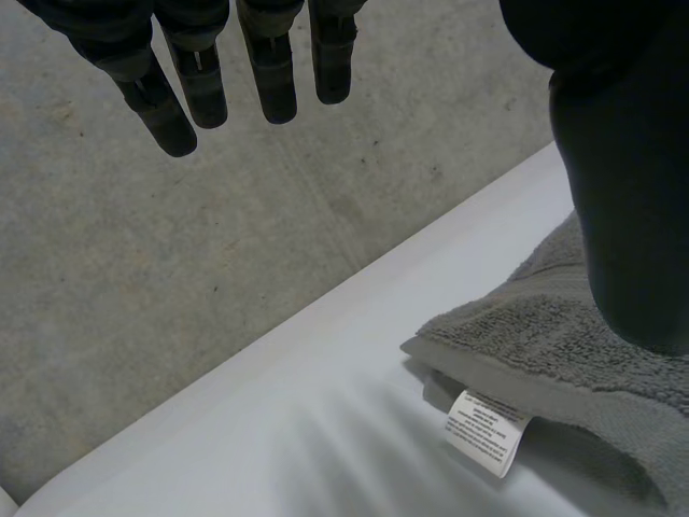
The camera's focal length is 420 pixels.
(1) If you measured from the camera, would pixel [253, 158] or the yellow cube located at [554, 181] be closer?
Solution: I'd need a view that shows the yellow cube, and this one doesn't.
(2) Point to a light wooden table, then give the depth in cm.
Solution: This photo doesn't show any light wooden table.
